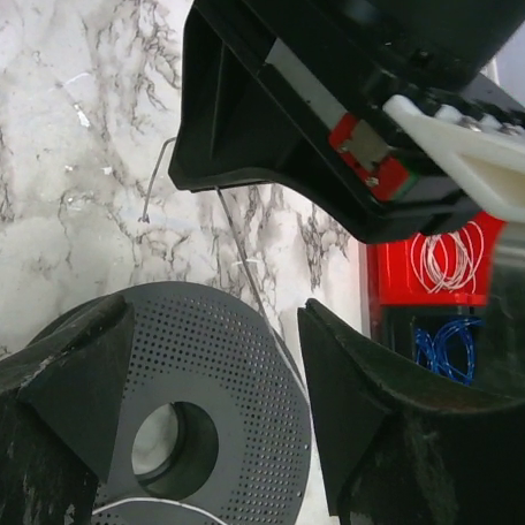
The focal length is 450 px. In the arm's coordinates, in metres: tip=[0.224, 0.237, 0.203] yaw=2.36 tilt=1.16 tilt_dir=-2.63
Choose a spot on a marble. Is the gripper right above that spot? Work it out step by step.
Marble: pixel (18, 92)
Going straight down, the gripper lands at: (80, 333)
Offset right in the picture ≈ -0.052 m
Offset up in the picture ≈ 0.168 m
Picture right, in the arm's axes = (cos(yaw), sin(yaw)) = (cos(2.36), sin(2.36)) = (-0.710, 0.704)
Picture up, in the arm's axes = (-sin(yaw), cos(yaw)) = (-0.704, -0.710)
Move = offset right · picture right + offset up · picture up = -0.052 · (-0.710, 0.704) + 0.168 · (-0.704, -0.710) = (-0.081, -0.156) m
Goal = tip + move = (0.224, 0.237) + (-0.081, -0.156) = (0.143, 0.081) m
Length of the move = √((-0.081)² + (-0.156)²) = 0.176 m
Lined up (within 0.02 m)? 0.176 ≥ 0.02, so no
